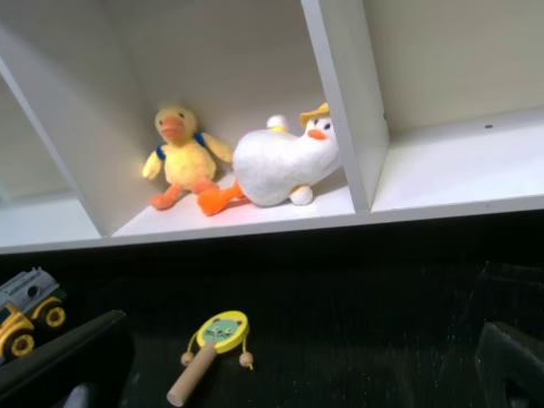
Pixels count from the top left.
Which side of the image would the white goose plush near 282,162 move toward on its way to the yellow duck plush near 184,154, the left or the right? Left
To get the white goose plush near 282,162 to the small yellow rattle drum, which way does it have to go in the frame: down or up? Down
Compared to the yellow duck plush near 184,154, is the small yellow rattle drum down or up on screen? Down
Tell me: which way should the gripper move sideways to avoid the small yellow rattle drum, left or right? Right
